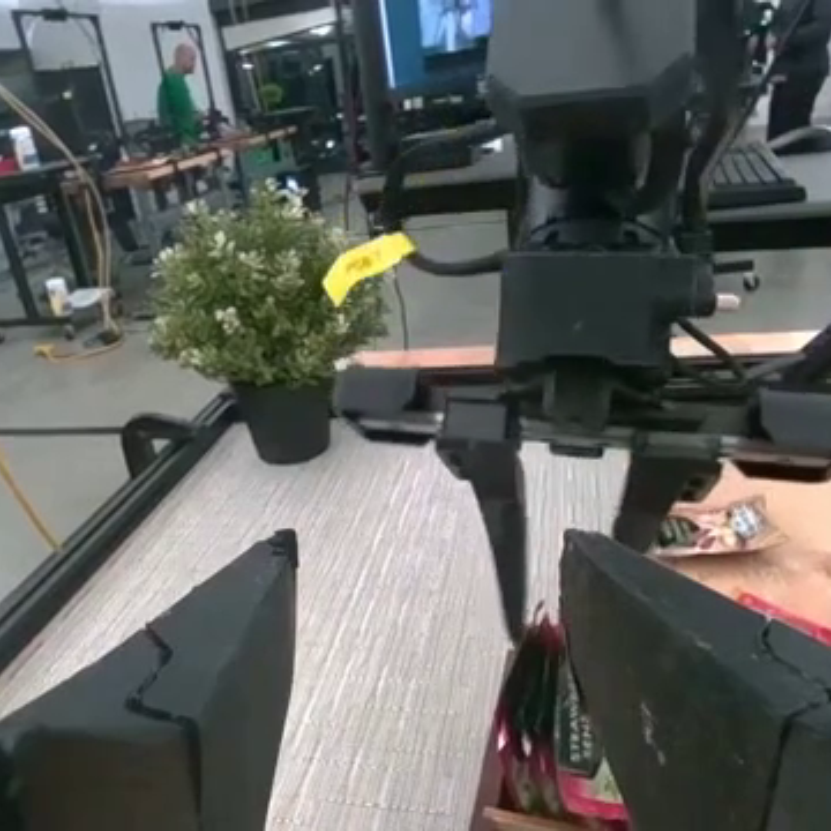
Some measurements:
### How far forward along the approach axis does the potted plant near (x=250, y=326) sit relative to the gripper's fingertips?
0.430 metres.

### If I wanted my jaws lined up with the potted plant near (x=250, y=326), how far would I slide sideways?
Left by 0.085 metres.

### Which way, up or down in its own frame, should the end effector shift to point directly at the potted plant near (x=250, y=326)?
Down.

